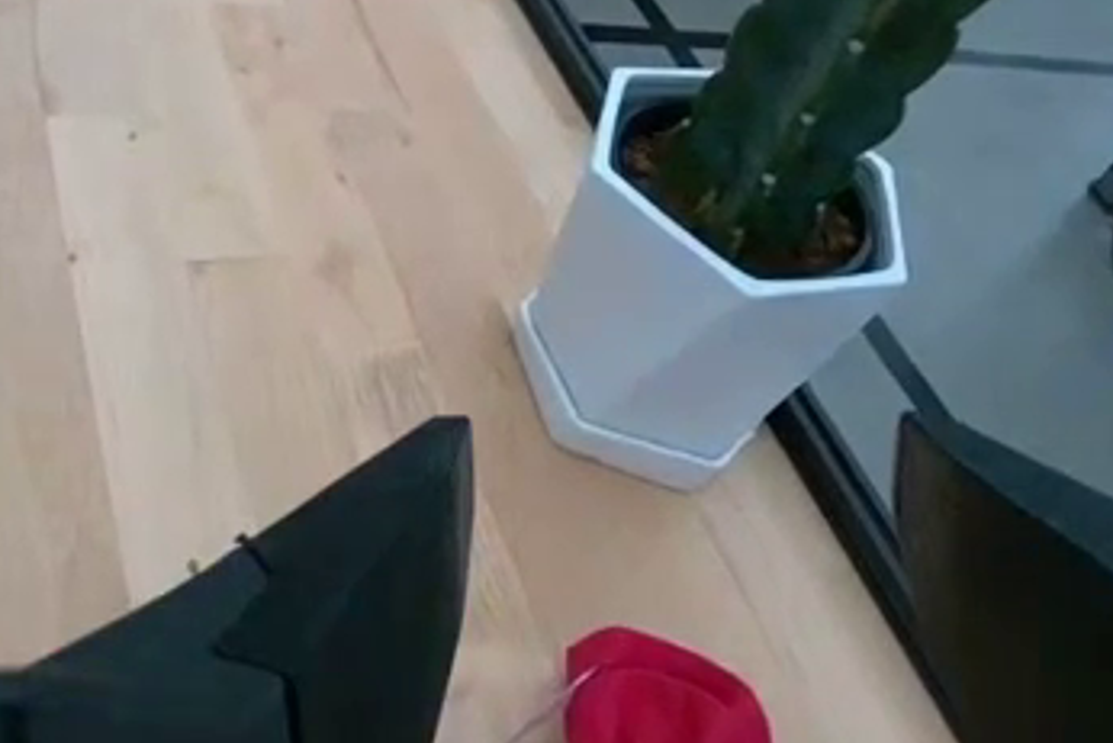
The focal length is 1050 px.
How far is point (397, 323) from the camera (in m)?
0.479
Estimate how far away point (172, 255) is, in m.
0.460
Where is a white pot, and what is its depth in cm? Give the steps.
Position in the image: (673, 342)
Edges: (562, 230), (842, 343)
Size in pixels = √((842 - 562)² + (343 - 230)²) = 302 px
Actual size ≈ 11.9 cm
Depth = focal length × actual size / size in pixels = 1050 × 11.9 / 302 = 41.4 cm
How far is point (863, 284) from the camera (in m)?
0.385
